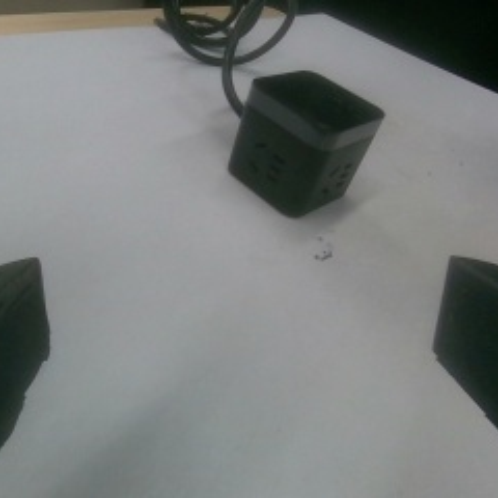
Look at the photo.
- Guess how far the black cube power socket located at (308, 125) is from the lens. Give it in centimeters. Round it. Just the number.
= 22
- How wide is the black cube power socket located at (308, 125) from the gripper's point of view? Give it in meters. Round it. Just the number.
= 0.07
